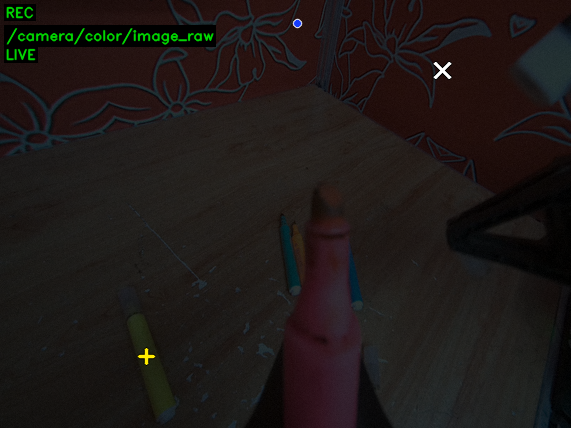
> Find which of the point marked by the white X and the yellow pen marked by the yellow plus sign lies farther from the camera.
My answer is the point marked by the white X.
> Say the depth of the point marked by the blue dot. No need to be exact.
The camera is 62 centimetres from the point marked by the blue dot.
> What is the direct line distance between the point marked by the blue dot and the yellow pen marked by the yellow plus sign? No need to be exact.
Approximately 73 centimetres.
